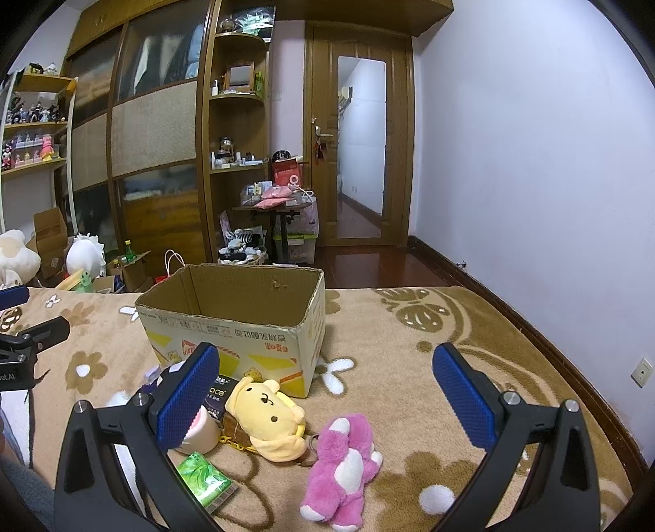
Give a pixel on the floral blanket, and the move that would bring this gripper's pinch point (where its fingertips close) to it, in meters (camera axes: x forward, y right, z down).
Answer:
(409, 339), offset (0.242, 0.128, 0.070)

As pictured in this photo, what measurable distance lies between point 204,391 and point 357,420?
169 millimetres

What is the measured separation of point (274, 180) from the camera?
5.587 feet

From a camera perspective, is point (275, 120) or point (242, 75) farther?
point (275, 120)

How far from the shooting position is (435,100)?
1485 mm

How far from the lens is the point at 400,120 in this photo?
5.818 ft

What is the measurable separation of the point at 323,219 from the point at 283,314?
1708mm

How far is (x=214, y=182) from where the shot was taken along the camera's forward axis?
4.189 feet

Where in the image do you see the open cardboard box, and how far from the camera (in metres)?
(233, 323), 0.245 metres

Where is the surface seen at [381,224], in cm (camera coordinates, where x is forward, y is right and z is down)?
(216.7, 47.5, -41.1)

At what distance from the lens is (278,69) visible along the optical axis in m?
1.48

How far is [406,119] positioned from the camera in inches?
69.66

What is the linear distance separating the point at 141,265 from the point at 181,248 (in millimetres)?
335

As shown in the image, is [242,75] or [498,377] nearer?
[498,377]

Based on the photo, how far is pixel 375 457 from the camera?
0.19 meters

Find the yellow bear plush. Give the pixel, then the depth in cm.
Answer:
(268,417), 21.3 cm

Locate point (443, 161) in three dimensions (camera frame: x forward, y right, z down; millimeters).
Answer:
(1588, 851, -807)

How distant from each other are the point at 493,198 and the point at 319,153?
129.3 centimetres

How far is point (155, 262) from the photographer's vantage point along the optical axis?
1.43 m

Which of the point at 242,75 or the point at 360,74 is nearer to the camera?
the point at 242,75
